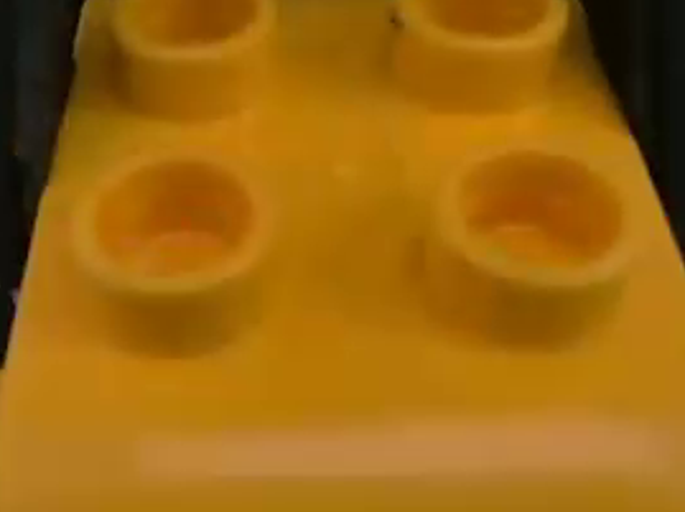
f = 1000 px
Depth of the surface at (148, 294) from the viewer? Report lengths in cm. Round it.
About 5cm.
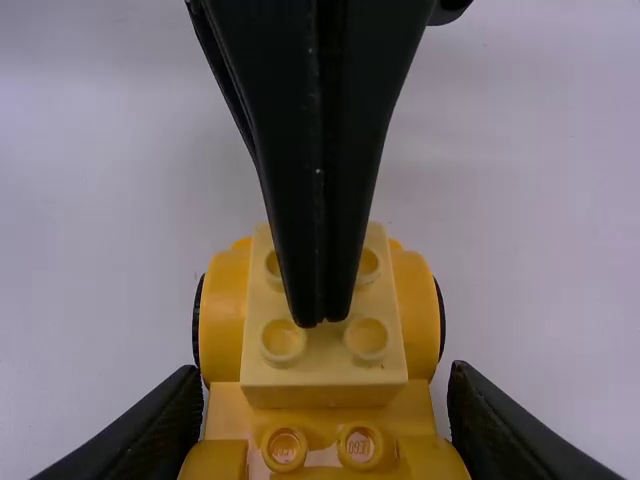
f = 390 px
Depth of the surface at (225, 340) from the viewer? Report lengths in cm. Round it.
About 8cm.
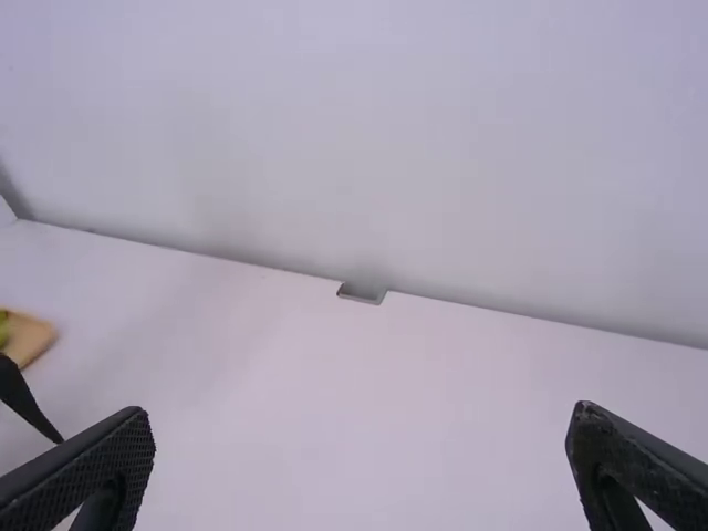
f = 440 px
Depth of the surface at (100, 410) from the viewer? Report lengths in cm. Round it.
About 48cm.
